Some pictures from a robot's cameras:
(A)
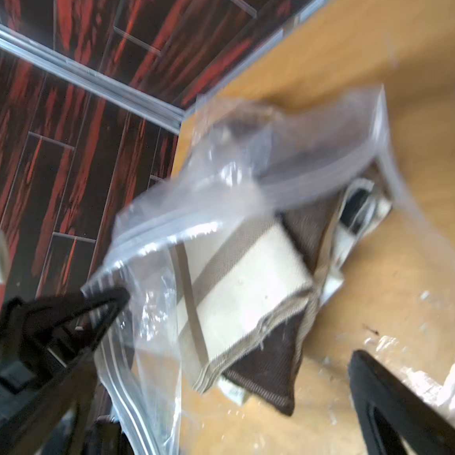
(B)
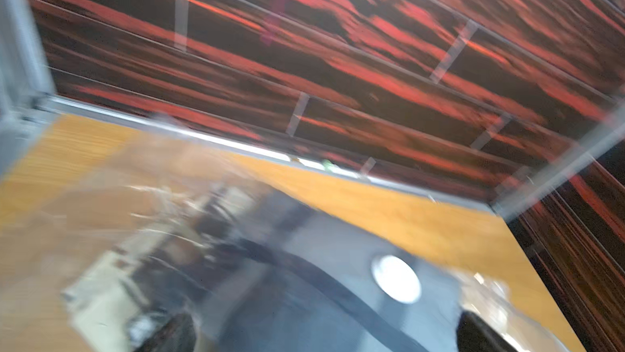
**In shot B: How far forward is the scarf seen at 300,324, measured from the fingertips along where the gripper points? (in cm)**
10.3

